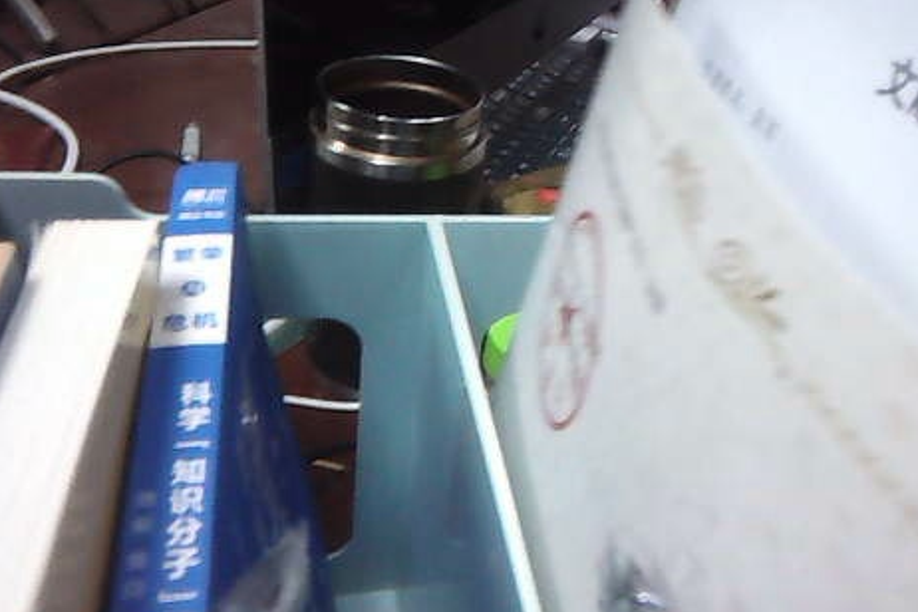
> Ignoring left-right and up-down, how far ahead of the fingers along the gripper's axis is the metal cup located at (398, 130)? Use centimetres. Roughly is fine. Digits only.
29
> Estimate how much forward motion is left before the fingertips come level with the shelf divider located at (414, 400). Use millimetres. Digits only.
163
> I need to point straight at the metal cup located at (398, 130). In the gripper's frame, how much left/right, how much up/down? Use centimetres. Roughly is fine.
left 5, down 7
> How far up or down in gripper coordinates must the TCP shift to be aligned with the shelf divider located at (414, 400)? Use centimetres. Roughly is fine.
down 11
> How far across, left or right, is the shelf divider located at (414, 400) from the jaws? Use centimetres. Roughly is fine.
left 3
